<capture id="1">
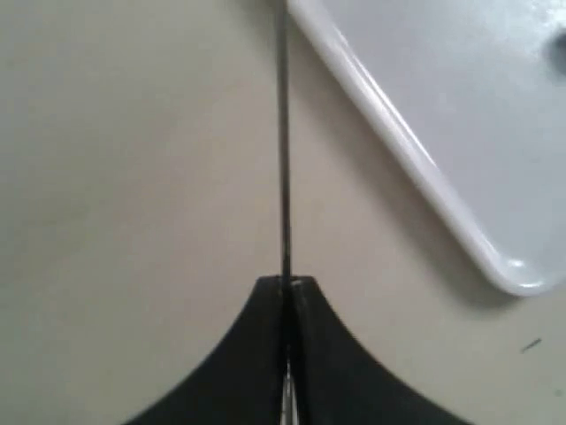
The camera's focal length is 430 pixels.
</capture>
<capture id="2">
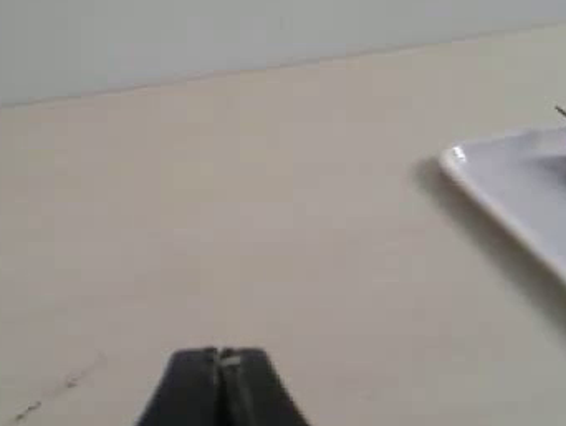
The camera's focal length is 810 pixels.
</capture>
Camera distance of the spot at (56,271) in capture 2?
roughly 46.2 cm
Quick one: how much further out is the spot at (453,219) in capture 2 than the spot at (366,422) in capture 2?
roughly 13.1 cm
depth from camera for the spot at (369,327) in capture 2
roughly 41.6 cm
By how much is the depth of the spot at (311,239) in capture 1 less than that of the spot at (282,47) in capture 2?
53.0 cm
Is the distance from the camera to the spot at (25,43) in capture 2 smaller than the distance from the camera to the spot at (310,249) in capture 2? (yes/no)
no
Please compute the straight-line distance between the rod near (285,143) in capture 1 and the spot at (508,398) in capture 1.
roughly 17.5 cm
